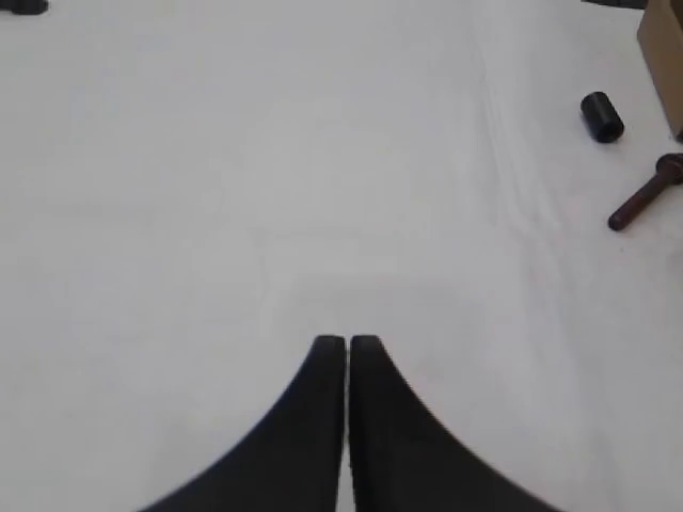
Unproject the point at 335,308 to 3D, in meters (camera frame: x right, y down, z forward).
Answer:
(-0.003, 0.035, 0.246)

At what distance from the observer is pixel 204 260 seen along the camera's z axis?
0.856 ft

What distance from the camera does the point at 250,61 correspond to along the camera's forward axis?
38.8 centimetres

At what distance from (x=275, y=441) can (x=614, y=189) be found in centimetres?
29.9

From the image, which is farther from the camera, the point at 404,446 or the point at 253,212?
the point at 253,212

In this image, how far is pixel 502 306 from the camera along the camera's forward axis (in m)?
0.251

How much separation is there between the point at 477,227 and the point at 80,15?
0.354 m

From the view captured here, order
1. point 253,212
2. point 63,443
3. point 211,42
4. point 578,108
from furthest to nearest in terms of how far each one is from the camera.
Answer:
point 211,42
point 578,108
point 253,212
point 63,443

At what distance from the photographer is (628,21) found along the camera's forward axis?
461 millimetres

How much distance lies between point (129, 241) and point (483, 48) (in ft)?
1.002

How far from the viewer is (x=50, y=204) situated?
0.281 meters

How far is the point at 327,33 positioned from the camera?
0.423m

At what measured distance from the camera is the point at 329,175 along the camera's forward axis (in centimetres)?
30.8

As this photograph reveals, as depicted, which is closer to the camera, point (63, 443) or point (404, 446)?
point (404, 446)

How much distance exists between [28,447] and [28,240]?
108mm

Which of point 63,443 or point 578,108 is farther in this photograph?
point 578,108

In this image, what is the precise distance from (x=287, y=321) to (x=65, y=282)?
10.6 centimetres

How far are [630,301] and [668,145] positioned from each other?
144mm

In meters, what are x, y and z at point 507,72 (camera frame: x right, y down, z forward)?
(0.123, -0.120, 0.395)

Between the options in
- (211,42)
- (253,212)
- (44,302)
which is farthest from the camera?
(211,42)

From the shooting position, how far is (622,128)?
1.100 feet

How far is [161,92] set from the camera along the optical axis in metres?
0.357

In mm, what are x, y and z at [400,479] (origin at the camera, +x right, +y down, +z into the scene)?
(7, 30, 65)
